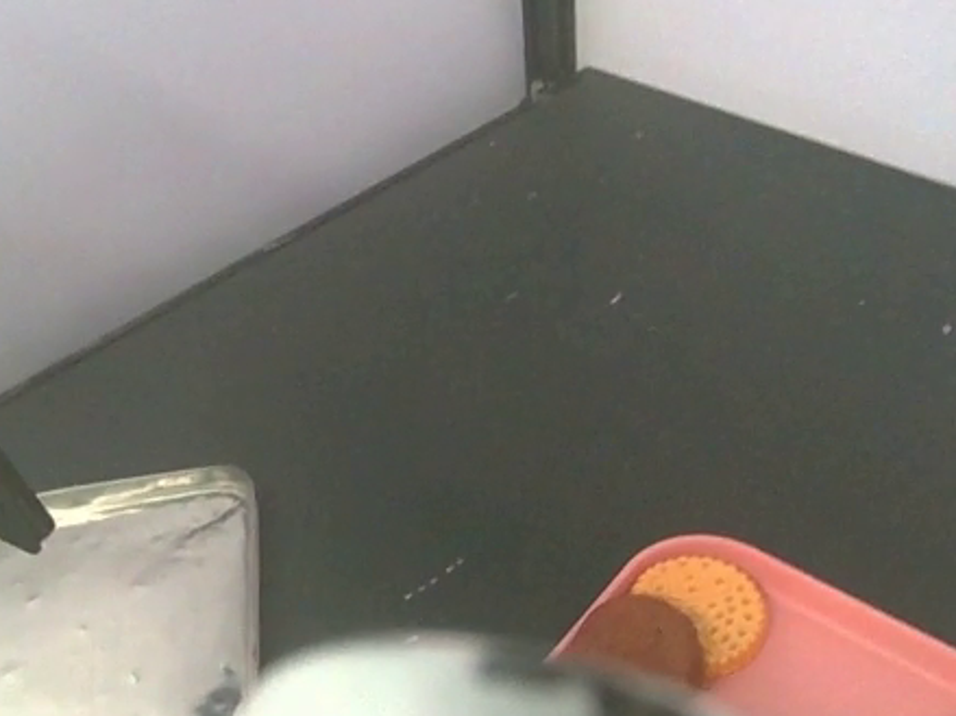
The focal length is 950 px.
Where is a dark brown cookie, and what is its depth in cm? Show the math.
Pixel: (641, 636)
Edges: (585, 622), (702, 648)
Span in pixels = sqrt((702 - 585)^2 + (648 - 622)^2) = 120 px
Real span: about 3.9 cm
Depth = focal length * real span / span in pixels = 950 * 3.9 / 120 = 30.9 cm
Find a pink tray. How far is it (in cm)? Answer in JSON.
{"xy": [859, 690], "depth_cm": 32.1}
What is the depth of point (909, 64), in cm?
53.2
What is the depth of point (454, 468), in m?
0.432
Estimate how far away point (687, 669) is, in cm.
31.3
